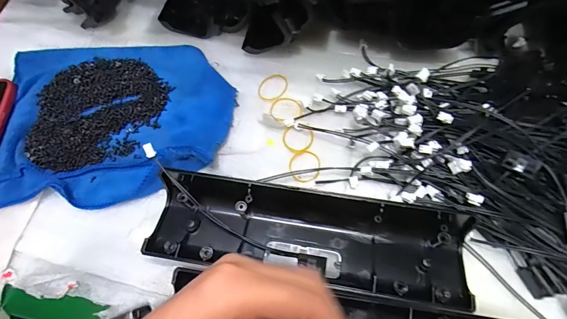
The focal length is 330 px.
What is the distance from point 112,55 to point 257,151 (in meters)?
0.193

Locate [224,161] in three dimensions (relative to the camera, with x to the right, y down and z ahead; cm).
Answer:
(-5.6, 0.2, 31.2)

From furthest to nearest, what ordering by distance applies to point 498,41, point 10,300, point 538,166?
point 498,41, point 10,300, point 538,166

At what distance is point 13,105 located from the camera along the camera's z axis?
1.098ft

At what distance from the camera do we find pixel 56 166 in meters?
0.306

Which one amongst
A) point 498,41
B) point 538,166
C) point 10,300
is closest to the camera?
point 538,166

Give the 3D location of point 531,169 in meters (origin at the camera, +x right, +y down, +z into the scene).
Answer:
(0.188, 0.008, 0.251)

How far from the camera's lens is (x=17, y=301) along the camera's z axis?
0.282 metres

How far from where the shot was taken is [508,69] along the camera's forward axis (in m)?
0.329

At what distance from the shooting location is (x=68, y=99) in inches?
13.09

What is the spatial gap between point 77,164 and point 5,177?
0.209 ft

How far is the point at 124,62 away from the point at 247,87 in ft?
0.436

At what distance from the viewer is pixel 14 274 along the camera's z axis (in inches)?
11.09

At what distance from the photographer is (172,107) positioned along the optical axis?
0.327 m

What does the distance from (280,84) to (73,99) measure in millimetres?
209

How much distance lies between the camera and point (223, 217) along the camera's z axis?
283 millimetres

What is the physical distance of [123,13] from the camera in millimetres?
390

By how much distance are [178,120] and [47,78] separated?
154 millimetres

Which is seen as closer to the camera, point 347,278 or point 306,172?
point 347,278

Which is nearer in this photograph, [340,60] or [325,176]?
[325,176]

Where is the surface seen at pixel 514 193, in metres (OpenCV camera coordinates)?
(0.186, 0.028, 0.266)

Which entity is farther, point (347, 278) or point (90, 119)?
point (90, 119)

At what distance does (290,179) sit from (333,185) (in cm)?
3.9
